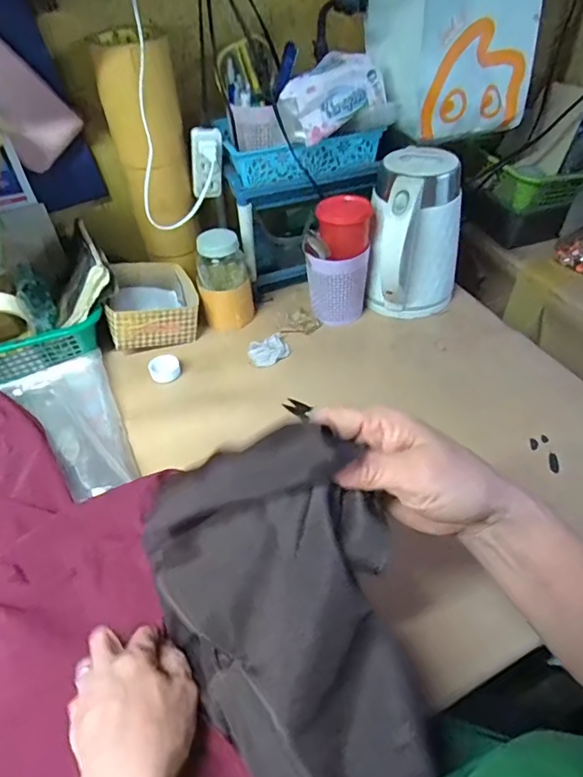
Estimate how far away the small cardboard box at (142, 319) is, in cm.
75.8
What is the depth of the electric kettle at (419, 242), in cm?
72.6
